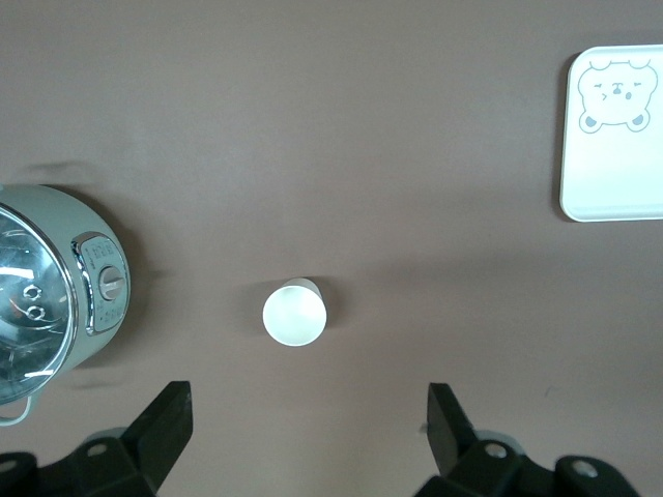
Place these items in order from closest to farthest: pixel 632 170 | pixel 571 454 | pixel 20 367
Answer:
pixel 20 367
pixel 632 170
pixel 571 454

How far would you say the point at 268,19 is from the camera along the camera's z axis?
0.505 metres

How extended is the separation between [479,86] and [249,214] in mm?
348

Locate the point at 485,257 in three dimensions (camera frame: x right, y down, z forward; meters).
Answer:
(0.211, 0.006, 0.561)

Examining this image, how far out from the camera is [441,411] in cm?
12.8

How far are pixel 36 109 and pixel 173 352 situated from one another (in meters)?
0.373

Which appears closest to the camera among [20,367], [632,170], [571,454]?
[20,367]

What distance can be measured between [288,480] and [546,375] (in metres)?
0.424

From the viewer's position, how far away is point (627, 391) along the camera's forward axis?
599 mm

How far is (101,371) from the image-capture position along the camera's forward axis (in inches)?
23.05

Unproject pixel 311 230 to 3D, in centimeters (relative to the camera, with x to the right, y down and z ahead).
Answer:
(-3.2, -3.1, 55.3)

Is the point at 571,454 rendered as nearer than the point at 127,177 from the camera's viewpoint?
No

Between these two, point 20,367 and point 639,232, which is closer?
point 20,367

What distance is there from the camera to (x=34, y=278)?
0.506 m

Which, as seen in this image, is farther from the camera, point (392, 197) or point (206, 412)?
point (206, 412)

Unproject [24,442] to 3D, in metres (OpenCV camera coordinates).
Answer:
(-0.470, 0.288, 0.605)

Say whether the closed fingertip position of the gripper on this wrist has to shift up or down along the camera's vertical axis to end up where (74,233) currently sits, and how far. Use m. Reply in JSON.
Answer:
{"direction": "up", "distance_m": 0.085}

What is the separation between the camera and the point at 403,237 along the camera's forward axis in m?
0.555

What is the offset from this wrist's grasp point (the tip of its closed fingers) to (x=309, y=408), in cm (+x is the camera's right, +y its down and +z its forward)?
(-2.8, 17.0, 43.4)

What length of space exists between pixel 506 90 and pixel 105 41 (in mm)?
520

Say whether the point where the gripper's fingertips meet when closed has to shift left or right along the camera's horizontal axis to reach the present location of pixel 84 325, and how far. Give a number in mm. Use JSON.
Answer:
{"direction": "left", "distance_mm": 273}

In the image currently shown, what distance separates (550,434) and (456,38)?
23.15 inches

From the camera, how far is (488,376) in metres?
0.592

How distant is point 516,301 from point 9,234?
668 millimetres

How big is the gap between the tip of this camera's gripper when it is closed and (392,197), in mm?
415

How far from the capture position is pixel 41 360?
509mm

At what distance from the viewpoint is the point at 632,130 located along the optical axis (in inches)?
20.91
